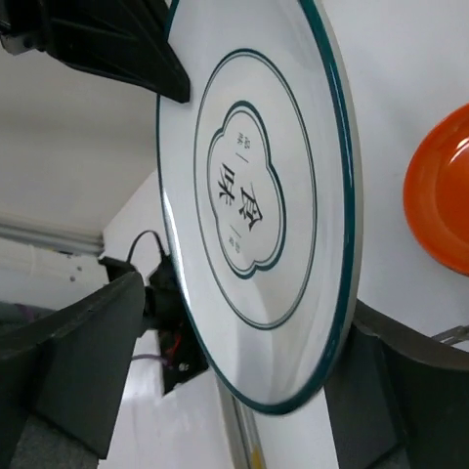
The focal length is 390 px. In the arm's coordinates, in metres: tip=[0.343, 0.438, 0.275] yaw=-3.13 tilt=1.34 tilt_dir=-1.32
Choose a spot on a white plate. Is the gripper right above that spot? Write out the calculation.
White plate: at (261, 178)
Going straight down, the gripper lands at: (248, 286)
Gap right in the image ≈ 0.024 m
Gap up in the image ≈ 0.033 m
Image right, in the arm's axes = (cos(yaw), sin(yaw)) = (cos(-3.13), sin(-3.13)) = (-1.000, -0.012)
Image up, in the arm's axes = (-sin(yaw), cos(yaw)) = (0.012, -1.000)
Move = gap right × image right + gap up × image up = 0.024 × (-1.000, -0.012) + 0.033 × (0.012, -1.000) = (-0.024, -0.033) m
Goal = tip + move = (0.343, 0.438) + (-0.024, -0.033) = (0.319, 0.405) m
Length of the move = √((-0.024)² + (-0.033)²) = 0.041 m
Lined up (within 0.02 m)? 0.041 ≥ 0.02, so no
